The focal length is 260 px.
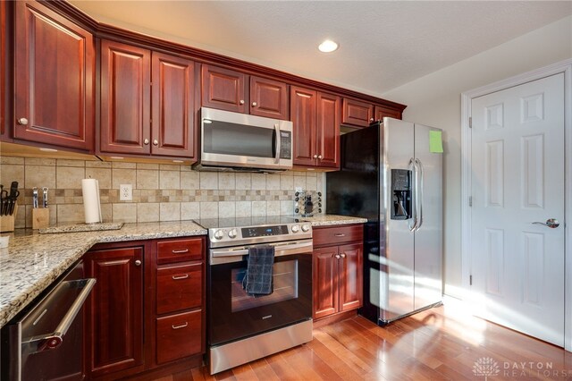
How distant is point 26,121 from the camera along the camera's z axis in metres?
1.28

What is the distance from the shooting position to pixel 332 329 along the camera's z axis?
227 cm

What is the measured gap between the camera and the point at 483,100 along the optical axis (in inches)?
95.7

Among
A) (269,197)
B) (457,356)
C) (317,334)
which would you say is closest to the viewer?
(457,356)

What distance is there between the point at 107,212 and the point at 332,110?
2.20 meters

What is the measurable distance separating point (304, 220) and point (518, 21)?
7.57 feet

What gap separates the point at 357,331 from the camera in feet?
7.30

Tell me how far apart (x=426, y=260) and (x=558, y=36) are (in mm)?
2108

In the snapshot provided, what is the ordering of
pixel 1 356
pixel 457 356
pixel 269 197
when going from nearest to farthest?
1. pixel 1 356
2. pixel 457 356
3. pixel 269 197

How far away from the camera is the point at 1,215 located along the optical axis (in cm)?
154

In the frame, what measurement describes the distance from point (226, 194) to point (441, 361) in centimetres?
212

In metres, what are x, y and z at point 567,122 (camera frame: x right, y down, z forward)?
(2.13, -0.52, 1.94)

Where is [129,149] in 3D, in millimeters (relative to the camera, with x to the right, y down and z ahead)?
(-1090, -283, 1786)

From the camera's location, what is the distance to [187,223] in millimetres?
2072

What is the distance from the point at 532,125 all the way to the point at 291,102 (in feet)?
6.62

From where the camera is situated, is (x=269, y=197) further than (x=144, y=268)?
Yes

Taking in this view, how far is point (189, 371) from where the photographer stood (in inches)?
67.7

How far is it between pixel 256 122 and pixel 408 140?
143 centimetres

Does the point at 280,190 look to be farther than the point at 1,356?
Yes

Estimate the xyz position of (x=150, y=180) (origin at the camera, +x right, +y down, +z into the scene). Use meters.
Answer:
(-1.13, -0.09, 2.15)

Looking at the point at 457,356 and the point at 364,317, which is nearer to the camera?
the point at 457,356

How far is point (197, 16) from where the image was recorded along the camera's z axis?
1967 mm

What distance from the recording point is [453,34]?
2.17 metres
